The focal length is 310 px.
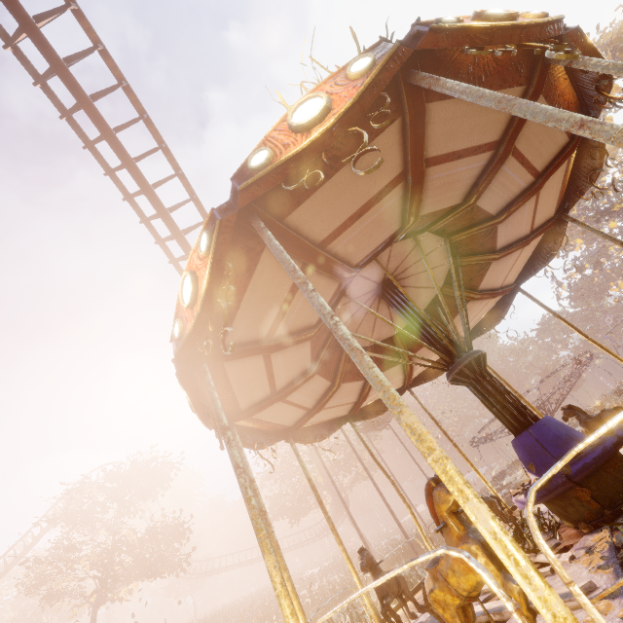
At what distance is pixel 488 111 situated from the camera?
11.4ft

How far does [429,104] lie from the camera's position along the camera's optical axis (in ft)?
10.1

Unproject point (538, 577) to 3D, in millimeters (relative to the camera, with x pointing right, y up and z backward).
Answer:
(851, -997, -1166)

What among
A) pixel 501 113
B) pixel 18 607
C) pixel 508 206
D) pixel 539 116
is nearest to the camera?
pixel 539 116

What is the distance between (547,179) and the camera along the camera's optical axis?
4863mm

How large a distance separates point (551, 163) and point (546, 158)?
0.72 ft

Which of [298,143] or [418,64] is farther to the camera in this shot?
[418,64]

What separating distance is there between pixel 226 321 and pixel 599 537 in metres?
4.05

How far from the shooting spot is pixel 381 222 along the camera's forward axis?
3809 millimetres

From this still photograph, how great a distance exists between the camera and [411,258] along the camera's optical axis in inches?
223

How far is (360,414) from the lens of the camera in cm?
831

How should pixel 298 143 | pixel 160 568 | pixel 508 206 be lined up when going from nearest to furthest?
pixel 298 143 < pixel 508 206 < pixel 160 568

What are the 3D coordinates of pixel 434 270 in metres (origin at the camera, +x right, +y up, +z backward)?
(2.45, 0.82, -6.19)

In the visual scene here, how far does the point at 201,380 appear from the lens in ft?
14.4

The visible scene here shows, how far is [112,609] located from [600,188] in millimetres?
86153

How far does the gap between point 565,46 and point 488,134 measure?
97 centimetres

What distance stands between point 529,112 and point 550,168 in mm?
3535

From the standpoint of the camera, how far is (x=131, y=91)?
381 inches

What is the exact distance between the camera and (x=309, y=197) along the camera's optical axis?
311 centimetres

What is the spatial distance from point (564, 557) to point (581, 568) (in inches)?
16.7

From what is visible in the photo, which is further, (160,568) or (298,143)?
(160,568)

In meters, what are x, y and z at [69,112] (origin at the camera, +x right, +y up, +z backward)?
(-7.26, 5.98, -9.35)

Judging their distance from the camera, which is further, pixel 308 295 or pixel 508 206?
pixel 508 206
